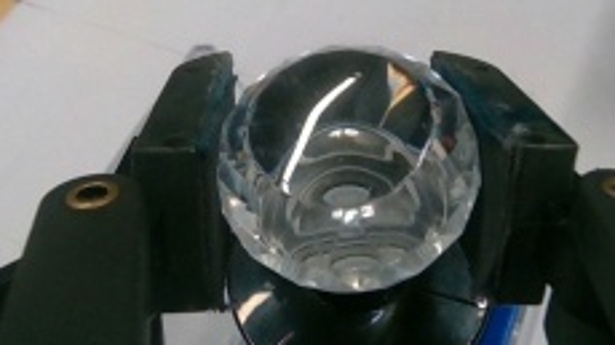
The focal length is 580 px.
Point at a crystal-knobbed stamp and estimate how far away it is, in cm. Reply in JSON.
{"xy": [346, 172], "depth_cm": 9.0}
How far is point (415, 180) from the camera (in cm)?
8.7
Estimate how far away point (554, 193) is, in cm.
8.3
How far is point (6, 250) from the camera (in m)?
0.25
